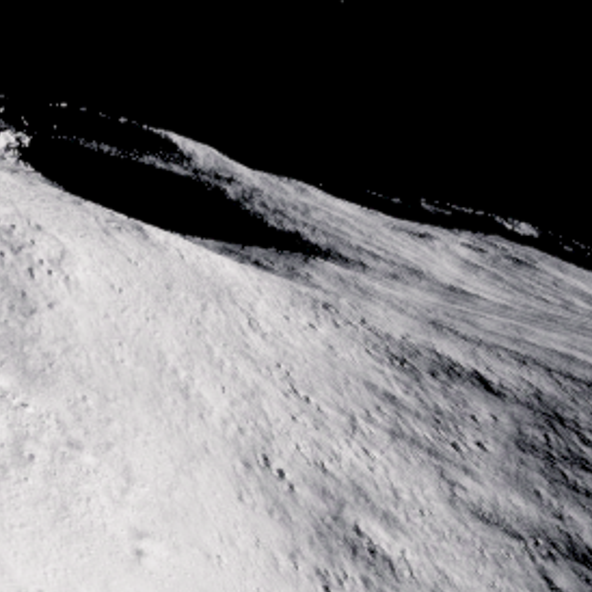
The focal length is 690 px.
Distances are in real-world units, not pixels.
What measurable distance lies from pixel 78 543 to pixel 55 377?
35.7 feet

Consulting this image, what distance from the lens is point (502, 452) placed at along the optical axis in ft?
170

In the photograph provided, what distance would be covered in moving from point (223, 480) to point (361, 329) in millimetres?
41676

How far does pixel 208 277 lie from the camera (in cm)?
5983

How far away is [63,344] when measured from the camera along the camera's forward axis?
3532 centimetres

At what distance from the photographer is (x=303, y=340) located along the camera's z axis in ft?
193

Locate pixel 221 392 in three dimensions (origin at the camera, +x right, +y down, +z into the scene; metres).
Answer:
(-3.77, 5.63, 40.98)

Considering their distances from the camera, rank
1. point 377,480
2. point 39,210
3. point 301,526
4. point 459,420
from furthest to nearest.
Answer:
point 459,420 > point 39,210 > point 377,480 > point 301,526

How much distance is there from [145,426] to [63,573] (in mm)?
12536

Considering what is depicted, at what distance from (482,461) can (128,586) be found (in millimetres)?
33185

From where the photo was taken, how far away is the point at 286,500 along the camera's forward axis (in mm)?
34022

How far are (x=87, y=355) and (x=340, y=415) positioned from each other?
58.3 feet

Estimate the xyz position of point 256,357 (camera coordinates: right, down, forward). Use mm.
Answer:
(-2234, 4428, 49150)

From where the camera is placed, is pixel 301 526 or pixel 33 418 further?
pixel 301 526

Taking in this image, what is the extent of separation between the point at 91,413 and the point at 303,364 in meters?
23.7

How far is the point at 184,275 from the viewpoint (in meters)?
56.2

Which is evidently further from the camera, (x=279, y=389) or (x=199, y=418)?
(x=279, y=389)

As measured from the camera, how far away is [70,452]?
27833 mm

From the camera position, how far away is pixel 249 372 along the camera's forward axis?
46022 millimetres

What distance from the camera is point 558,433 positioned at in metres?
59.5

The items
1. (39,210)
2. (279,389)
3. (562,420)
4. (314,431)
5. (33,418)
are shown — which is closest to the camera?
(33,418)

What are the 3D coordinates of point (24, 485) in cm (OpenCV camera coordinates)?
(-826, 614, 2426)

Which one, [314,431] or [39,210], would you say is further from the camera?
[39,210]
